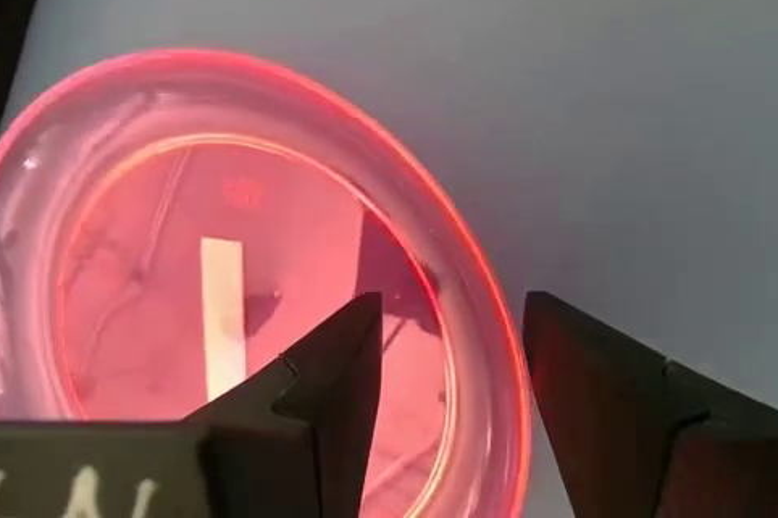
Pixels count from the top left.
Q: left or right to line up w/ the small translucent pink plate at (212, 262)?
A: left
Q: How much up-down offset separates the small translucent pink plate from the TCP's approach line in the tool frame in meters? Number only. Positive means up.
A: +0.006
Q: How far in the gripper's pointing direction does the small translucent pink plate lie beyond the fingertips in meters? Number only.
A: 0.020
